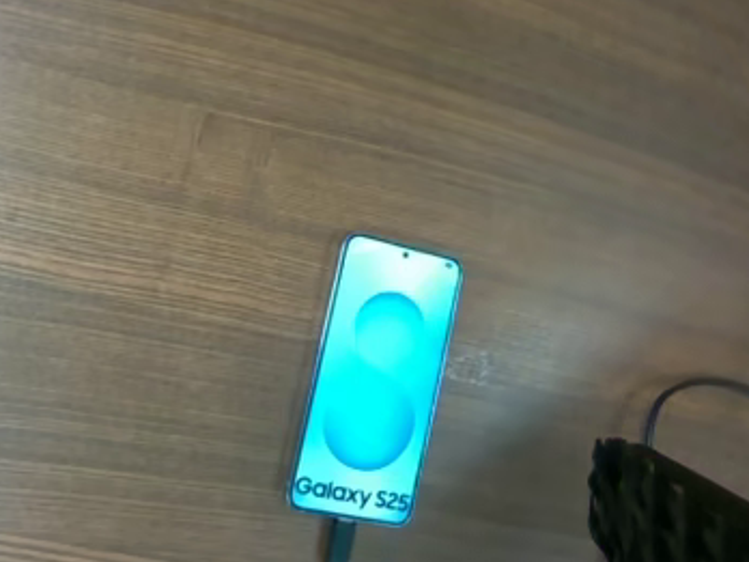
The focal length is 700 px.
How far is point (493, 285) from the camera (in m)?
0.401
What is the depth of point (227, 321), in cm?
35.9
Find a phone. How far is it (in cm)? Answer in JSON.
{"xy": [394, 291], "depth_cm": 37.5}
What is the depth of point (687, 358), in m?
0.434
